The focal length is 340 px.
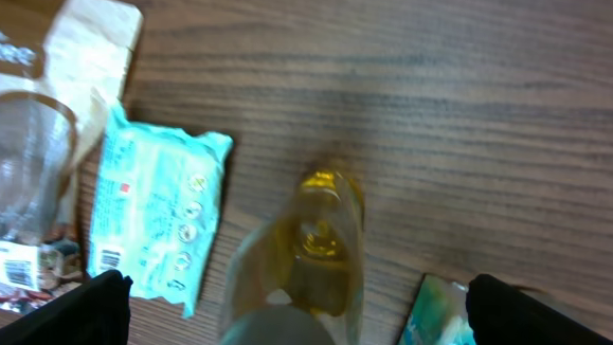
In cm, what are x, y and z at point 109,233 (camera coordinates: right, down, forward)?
(-12.7, 3.9, 22.1)

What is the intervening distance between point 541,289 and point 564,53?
0.141 m

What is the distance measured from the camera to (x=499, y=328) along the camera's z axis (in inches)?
3.22

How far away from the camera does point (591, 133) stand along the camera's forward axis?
0.639 ft

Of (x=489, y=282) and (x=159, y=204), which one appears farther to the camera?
(x=159, y=204)

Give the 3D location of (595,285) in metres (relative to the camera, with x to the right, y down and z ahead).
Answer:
(0.174, 0.068, 0.206)

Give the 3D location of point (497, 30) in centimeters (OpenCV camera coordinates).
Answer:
(11.0, -8.2, 19.4)

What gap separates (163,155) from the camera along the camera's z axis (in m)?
0.206

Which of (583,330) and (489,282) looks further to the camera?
(489,282)

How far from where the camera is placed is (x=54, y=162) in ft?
0.719

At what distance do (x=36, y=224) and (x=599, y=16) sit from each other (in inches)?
14.04

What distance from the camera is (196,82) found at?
0.735ft

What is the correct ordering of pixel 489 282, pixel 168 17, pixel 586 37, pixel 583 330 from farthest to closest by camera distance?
pixel 168 17 > pixel 586 37 > pixel 489 282 > pixel 583 330

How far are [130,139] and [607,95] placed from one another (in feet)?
0.912

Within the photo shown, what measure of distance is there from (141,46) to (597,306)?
33.1cm

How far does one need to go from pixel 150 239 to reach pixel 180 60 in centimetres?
11.7

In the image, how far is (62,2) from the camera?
210 mm

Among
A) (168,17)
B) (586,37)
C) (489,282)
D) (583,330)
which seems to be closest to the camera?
(583,330)

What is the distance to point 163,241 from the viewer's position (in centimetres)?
21.9

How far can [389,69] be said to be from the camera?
0.675 ft

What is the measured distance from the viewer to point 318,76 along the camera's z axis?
21.2cm

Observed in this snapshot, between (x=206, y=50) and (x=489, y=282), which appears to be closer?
(x=489, y=282)

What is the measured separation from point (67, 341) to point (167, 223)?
14.8cm
